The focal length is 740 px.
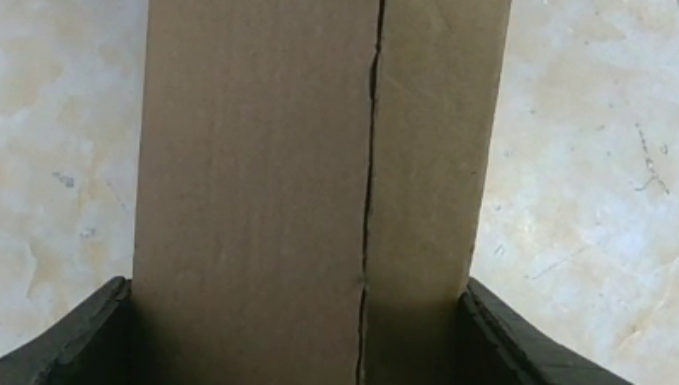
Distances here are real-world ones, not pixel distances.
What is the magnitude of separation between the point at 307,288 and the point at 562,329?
242mm

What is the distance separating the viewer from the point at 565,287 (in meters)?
0.315

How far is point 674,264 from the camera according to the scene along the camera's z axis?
0.312 metres

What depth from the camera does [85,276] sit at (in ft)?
1.052

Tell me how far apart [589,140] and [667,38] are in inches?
1.93

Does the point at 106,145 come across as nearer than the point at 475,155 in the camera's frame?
No

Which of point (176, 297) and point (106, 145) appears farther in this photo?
point (106, 145)

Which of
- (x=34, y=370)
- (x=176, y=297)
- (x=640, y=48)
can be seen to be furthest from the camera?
(x=640, y=48)

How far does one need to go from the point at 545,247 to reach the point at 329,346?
0.753 ft

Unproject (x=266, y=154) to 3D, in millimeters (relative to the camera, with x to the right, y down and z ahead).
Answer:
(-11, -5, 106)

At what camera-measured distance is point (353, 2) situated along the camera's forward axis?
0.099 m

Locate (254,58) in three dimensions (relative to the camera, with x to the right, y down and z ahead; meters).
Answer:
(-0.013, -0.019, 0.107)

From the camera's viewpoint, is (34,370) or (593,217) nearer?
(34,370)

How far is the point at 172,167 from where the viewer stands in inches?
4.63

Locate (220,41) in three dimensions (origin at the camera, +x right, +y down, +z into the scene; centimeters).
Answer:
(-1.8, -2.3, 11.1)

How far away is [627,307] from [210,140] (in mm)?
253

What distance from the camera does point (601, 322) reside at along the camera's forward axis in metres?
0.317

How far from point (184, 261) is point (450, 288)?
45 mm

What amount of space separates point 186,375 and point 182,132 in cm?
3.9

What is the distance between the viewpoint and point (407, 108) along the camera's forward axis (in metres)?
0.107

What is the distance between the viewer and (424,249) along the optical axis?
0.119 metres

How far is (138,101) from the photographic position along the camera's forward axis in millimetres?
307

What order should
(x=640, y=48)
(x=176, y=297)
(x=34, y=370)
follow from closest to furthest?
(x=34, y=370)
(x=176, y=297)
(x=640, y=48)
